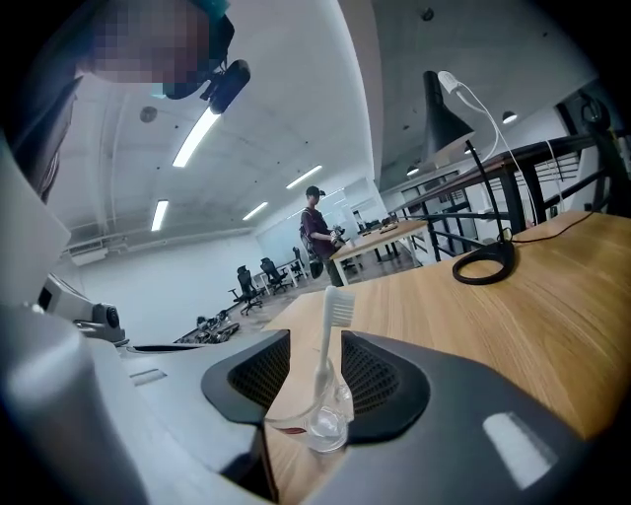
More than 1 metre between the camera and the person at pixel (317, 229)?
A) No
B) Yes
-> B
Could you estimate how far point (444, 308) is from the camera?
A) 0.21 metres
B) 0.10 metres
C) 0.15 metres
D) 0.31 metres
-> A
Tell me which of point (315, 228) and point (405, 180) is more distant from the lens.
A) point (405, 180)
B) point (315, 228)
-> A
Estimate depth: point (247, 192).
A) 6.84 metres
B) 3.03 metres
C) 4.55 metres
-> C
